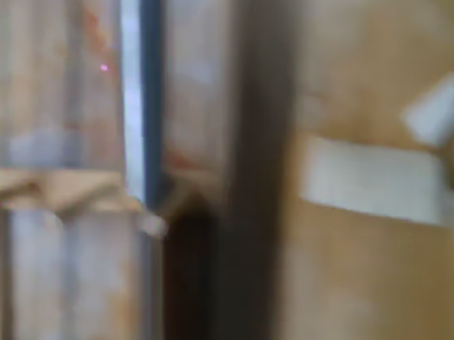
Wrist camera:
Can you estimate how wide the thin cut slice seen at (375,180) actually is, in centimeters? Close to 3.3 centimeters.
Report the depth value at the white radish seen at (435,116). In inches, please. About 13.9 inches from the camera.
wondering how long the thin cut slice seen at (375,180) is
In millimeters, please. Roughly 65 millimeters at its longest.
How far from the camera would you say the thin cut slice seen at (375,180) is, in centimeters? It's roughly 35.3 centimeters from the lens.
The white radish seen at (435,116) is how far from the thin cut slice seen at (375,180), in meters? Roughly 0.042 meters.
